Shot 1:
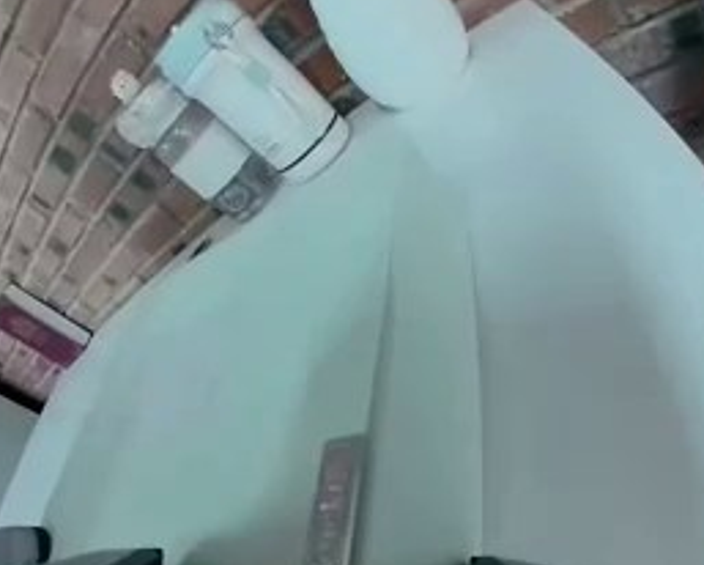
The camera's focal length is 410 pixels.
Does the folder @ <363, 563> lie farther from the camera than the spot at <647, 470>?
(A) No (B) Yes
(A)
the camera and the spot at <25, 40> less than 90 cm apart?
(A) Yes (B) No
(A)
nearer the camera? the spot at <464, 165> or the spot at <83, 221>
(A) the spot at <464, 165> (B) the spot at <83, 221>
(A)
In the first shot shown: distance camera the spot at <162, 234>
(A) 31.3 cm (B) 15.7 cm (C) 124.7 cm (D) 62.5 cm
(D)
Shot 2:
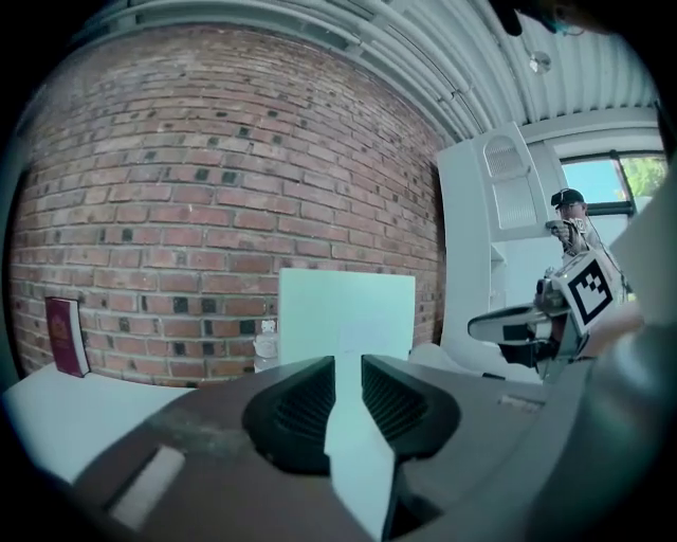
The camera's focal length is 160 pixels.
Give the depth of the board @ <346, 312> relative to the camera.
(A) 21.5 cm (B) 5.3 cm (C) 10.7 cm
(A)
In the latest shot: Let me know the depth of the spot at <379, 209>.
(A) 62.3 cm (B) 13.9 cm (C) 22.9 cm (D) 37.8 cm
(A)
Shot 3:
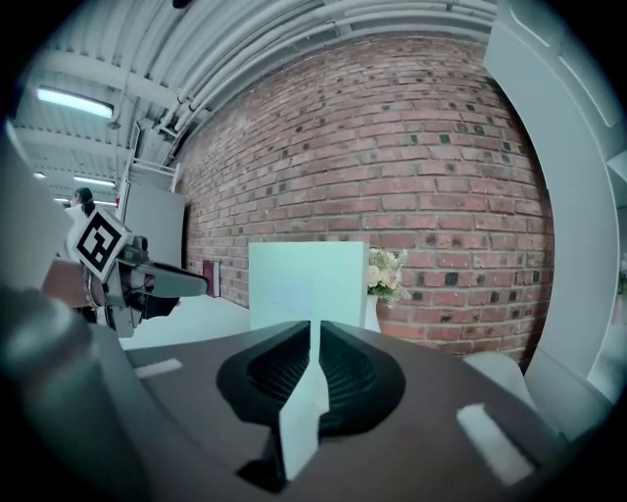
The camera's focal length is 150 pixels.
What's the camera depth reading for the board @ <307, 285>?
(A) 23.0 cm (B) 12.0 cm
(A)
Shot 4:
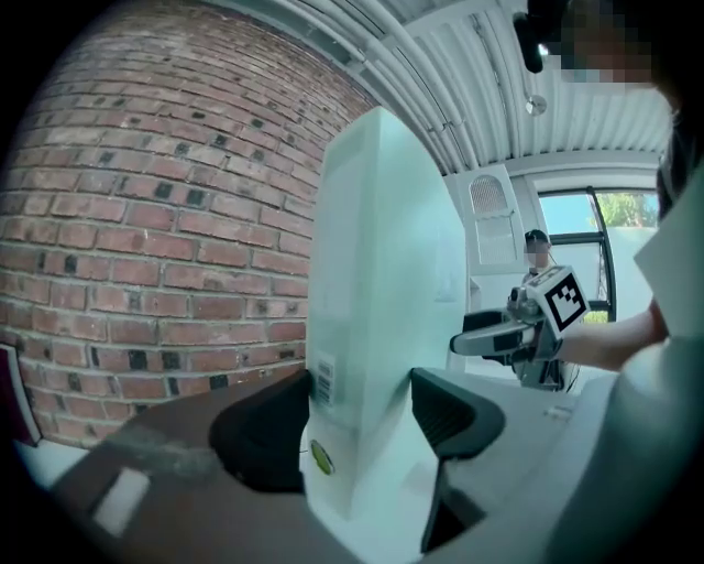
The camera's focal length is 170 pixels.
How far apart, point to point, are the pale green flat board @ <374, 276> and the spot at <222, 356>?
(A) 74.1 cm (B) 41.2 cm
(B)
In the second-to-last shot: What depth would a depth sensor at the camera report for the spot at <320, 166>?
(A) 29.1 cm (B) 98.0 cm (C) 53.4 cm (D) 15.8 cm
(C)
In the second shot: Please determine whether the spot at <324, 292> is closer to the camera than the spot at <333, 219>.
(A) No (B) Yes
(B)
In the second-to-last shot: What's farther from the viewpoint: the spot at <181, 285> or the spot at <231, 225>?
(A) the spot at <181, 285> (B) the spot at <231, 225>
(B)
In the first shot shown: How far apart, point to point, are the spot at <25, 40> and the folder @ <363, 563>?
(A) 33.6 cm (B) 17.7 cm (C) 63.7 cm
(C)
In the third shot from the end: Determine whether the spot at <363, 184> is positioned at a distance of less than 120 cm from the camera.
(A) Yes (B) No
(A)
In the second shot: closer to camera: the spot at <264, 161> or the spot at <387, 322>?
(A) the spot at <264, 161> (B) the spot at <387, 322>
(B)
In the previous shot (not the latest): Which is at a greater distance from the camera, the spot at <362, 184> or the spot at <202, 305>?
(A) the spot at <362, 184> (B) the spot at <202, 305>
(B)
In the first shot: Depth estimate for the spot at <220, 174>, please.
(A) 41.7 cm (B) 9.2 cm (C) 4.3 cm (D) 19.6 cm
(A)
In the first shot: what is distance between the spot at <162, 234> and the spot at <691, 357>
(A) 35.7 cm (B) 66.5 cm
(B)
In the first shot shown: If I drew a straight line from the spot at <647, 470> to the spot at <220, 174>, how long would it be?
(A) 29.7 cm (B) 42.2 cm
(B)
